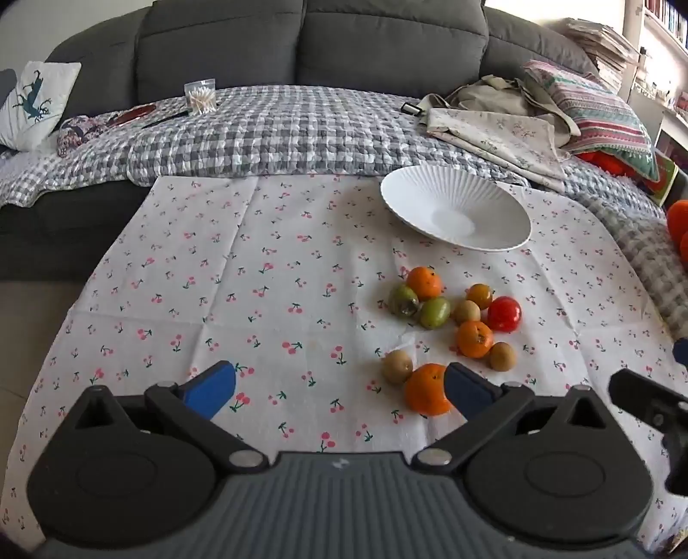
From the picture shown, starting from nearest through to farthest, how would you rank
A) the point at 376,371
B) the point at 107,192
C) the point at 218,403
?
1. the point at 218,403
2. the point at 376,371
3. the point at 107,192

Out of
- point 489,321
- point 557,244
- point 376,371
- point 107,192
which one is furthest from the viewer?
point 107,192

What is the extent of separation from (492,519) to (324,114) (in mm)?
636

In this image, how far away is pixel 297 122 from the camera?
0.512m

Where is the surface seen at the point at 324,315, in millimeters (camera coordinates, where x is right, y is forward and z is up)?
(-15, 308, -26)

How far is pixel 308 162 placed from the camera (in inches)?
19.17

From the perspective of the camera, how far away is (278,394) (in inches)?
9.77

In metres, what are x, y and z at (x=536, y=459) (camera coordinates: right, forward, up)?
(0.042, 0.052, -0.037)

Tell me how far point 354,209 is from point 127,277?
31.3 centimetres

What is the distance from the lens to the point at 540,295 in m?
0.338

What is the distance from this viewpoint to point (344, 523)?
43 millimetres

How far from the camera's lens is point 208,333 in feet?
0.928

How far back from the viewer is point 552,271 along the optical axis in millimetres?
370

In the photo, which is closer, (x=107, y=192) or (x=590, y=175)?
(x=107, y=192)

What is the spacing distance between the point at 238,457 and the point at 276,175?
1.609 feet

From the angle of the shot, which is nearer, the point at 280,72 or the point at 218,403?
the point at 218,403

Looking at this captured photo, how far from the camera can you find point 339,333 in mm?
293

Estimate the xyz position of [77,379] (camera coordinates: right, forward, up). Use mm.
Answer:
(-260, 229, -90)

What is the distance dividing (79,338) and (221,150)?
0.368 meters

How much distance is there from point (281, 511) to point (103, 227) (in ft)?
2.183

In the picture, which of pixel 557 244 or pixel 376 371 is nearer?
pixel 376 371

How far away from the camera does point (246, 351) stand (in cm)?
27.4

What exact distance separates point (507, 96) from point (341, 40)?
512mm
